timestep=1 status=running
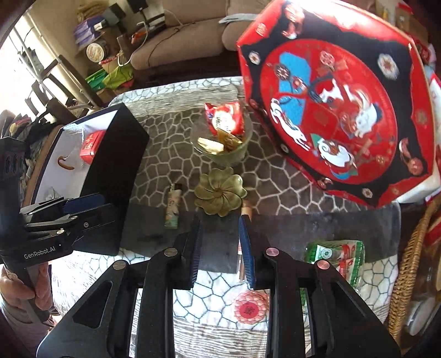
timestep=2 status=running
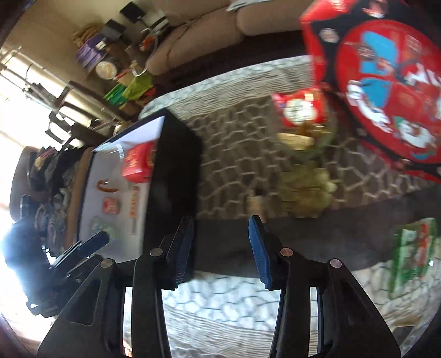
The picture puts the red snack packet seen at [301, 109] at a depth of 19.3 cm.
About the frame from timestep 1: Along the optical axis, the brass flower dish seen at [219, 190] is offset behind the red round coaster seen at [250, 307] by 11.6 cm.
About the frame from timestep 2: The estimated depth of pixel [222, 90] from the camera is 38.8 cm.
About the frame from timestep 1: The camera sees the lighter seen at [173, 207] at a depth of 28.9 cm.
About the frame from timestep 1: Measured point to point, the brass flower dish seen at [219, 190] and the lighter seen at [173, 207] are 8.6 cm apart.
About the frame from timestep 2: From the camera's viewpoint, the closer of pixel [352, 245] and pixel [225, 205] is pixel [352, 245].
